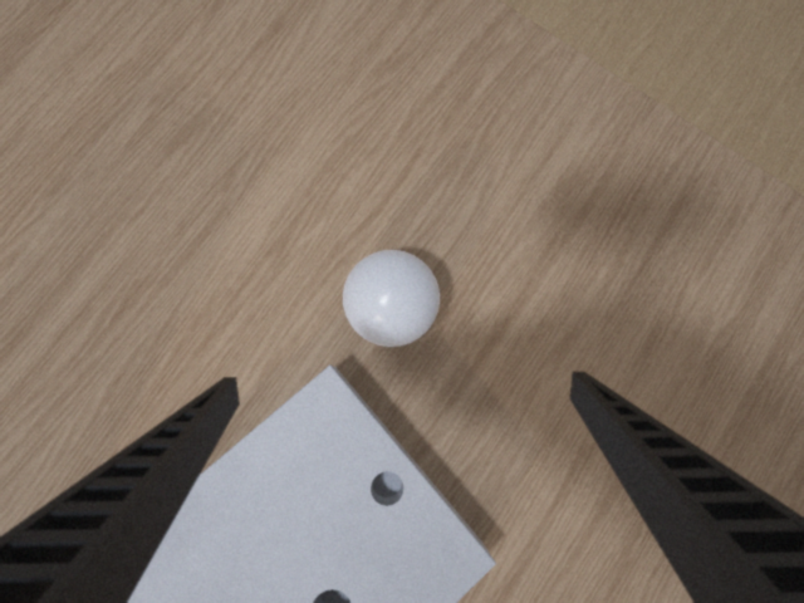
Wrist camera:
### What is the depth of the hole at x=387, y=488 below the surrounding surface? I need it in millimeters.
20

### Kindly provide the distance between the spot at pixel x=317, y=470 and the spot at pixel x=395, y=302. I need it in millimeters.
101

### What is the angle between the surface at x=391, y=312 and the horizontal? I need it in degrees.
25

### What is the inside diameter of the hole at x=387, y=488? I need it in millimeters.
18

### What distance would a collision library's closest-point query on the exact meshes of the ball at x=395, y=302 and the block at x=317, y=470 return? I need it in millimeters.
24

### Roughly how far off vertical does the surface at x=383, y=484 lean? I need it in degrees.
90

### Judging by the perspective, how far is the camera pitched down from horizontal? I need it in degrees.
80

